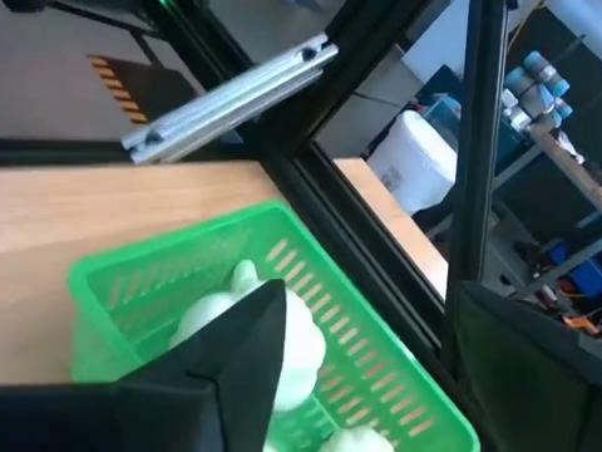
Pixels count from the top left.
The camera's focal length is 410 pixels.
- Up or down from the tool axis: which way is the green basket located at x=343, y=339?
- down
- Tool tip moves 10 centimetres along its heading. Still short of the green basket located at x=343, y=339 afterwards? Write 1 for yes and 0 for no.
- 0
